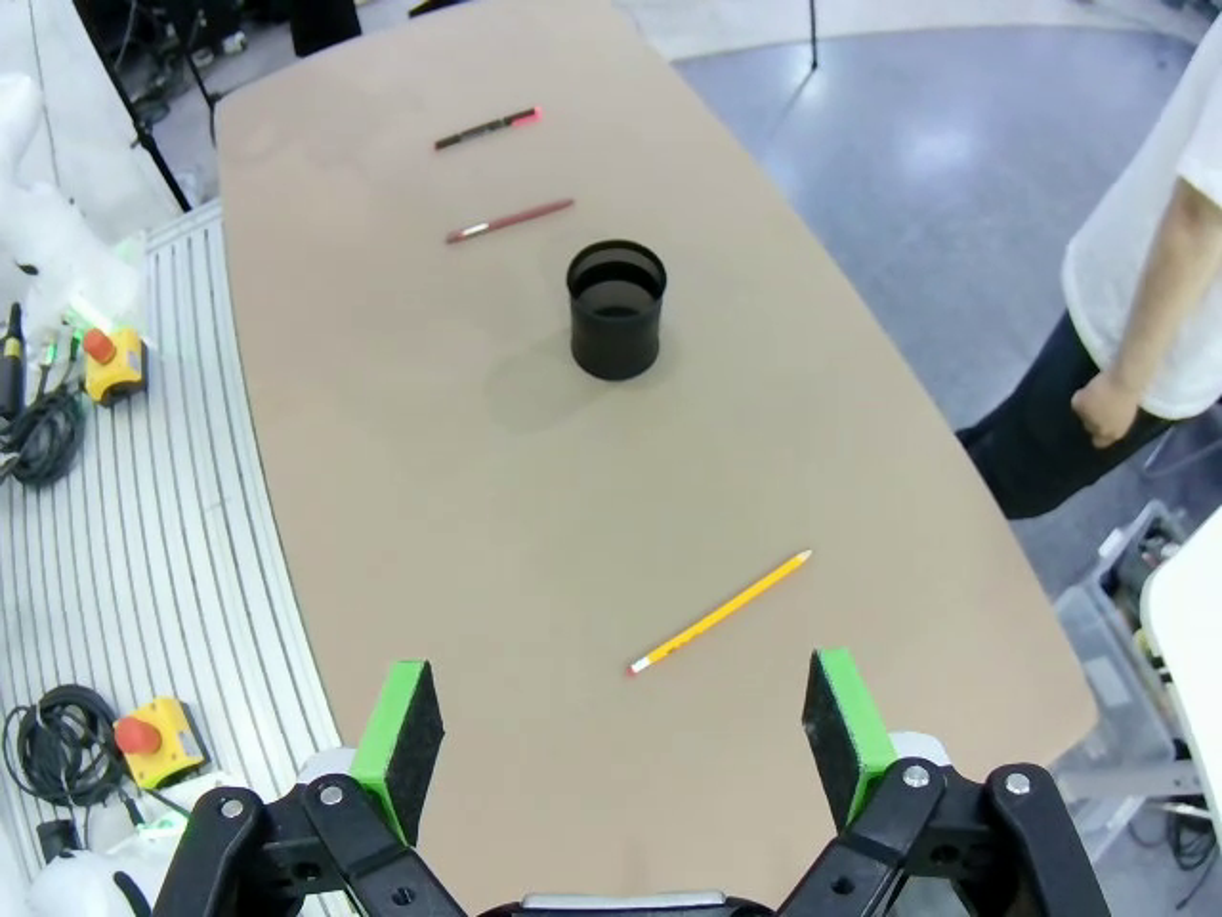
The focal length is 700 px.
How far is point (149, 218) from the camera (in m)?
1.097
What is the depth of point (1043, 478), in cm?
97.4
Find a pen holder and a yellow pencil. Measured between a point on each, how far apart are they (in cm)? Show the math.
Pen holder: at (617, 277), depth ~ 60.2 cm
Yellow pencil: at (795, 562), depth ~ 55.5 cm
Offset in the image plane ~ 28.6 cm
Depth offset = 60.2 - 55.5 = 4.7 cm
Total distance = sqrt(offset in the image plane**2 + depth offset**2) = sqrt(28.6**2 + 4.7**2) = 29.0 cm
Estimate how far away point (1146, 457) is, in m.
1.597
